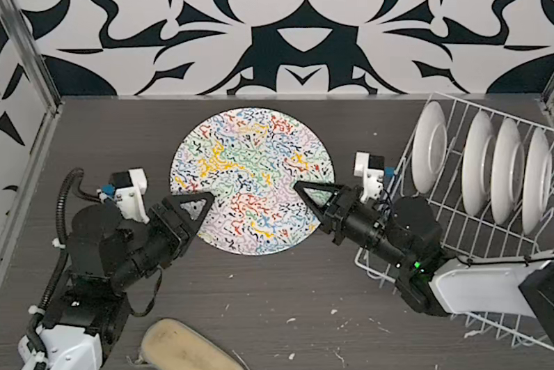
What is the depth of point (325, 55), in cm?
116.9
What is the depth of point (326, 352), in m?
0.870
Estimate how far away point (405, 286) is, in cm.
72.5
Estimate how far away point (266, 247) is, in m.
0.770
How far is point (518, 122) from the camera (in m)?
1.057
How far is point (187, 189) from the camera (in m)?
0.810
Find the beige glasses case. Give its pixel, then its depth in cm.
(194, 363), 81.7 cm
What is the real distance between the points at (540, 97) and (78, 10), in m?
1.080
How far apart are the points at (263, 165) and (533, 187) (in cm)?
47.7
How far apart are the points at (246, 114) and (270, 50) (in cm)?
34.8
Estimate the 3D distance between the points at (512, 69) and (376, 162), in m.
0.591
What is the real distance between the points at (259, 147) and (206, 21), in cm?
41.1
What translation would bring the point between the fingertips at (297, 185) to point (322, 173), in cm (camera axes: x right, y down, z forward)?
4.0, -1.8, 1.0
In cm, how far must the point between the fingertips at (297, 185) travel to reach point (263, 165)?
6.4
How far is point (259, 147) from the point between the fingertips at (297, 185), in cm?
9.0
